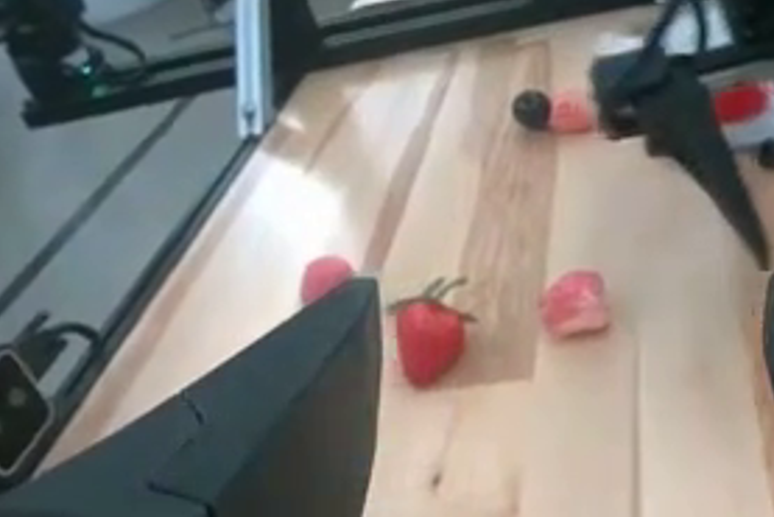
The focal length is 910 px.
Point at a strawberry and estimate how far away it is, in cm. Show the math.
Location: (426, 325)
Edges: (425, 288), (442, 373)
Size in the image = √((442 − 425)² + (373 − 288)²) = 87 px
Real size ≈ 3.7 cm
Distance = focal length × real size / size in the image = 910 × 3.7 / 87 = 38.7 cm
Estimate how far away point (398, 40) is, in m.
0.758
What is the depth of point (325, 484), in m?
0.081
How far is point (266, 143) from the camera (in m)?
0.668
